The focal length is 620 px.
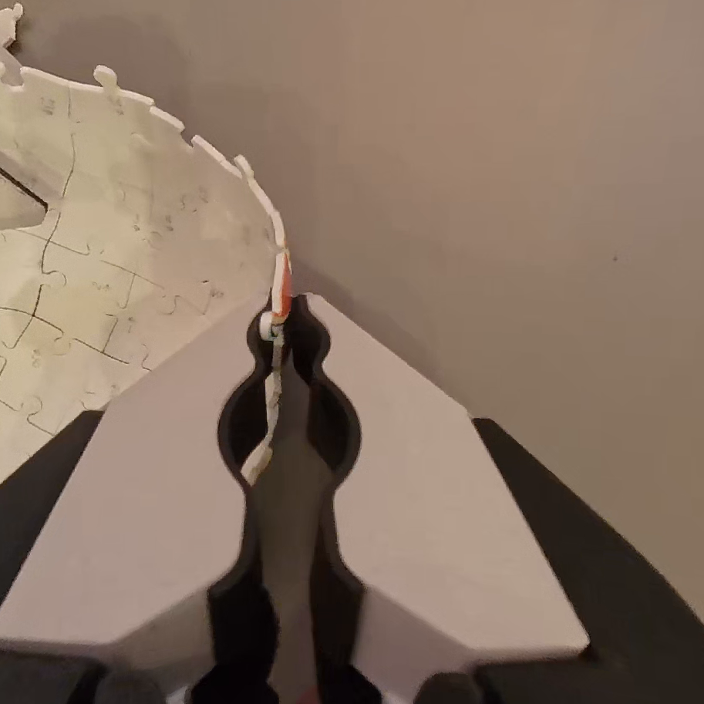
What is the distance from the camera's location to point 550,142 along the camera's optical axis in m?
0.167

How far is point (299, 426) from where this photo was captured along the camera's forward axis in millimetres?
175

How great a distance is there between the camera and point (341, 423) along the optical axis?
9.9 cm

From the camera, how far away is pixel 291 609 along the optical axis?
168 millimetres

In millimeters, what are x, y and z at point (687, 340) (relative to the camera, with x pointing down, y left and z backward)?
(-2, -74, -150)

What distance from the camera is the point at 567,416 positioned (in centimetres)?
15.5

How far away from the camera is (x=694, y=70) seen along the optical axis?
0.159m

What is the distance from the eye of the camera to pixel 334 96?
0.619 ft

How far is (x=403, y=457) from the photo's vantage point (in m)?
0.089

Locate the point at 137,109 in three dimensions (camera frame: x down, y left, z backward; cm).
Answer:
(-5.8, 5.3, -14.5)

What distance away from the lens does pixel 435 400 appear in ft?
0.329
